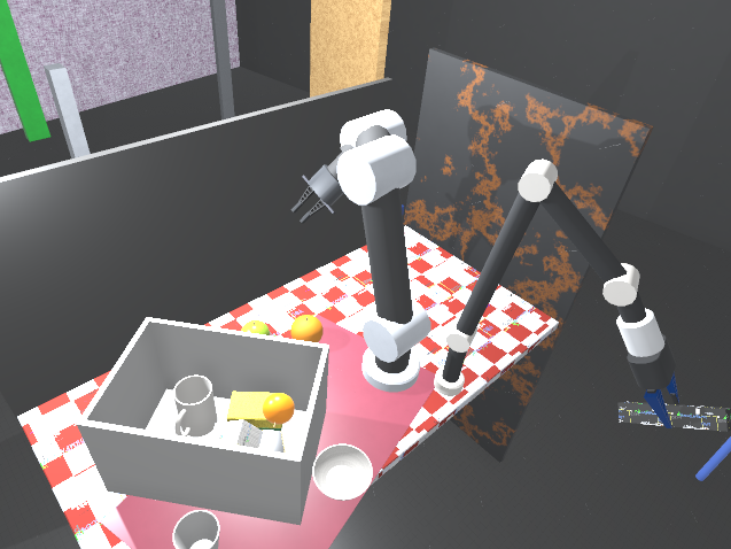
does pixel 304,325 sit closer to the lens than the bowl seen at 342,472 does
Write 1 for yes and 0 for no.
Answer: 0
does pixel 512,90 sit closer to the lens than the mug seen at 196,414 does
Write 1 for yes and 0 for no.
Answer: 0
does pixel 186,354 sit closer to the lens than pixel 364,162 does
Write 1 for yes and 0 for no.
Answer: 0
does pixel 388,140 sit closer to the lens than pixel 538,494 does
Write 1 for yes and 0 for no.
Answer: 1
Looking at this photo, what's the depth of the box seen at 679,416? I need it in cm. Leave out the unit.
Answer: 98.4
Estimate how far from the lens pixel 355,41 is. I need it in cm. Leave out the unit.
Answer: 267.3
